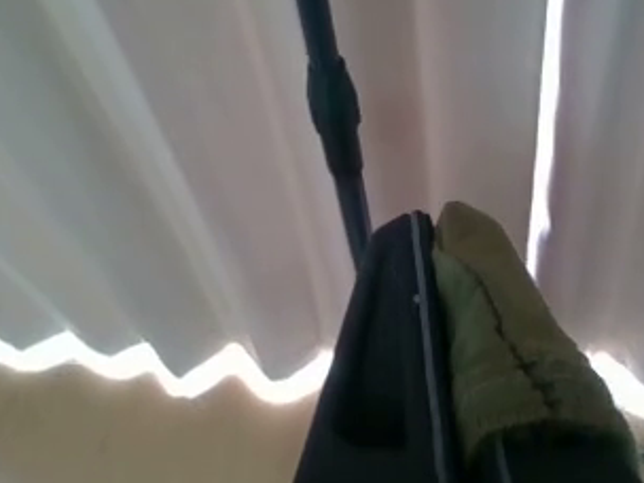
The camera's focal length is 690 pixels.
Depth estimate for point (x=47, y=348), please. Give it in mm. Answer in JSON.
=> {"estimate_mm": 1341}
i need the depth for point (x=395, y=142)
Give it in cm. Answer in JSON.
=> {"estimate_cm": 77.6}
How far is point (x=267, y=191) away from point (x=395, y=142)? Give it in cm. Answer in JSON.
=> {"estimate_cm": 17.6}
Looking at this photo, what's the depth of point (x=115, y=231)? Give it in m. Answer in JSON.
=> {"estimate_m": 0.978}
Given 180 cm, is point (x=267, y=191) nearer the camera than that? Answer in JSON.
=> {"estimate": true}
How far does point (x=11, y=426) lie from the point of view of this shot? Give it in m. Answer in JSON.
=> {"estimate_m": 1.333}
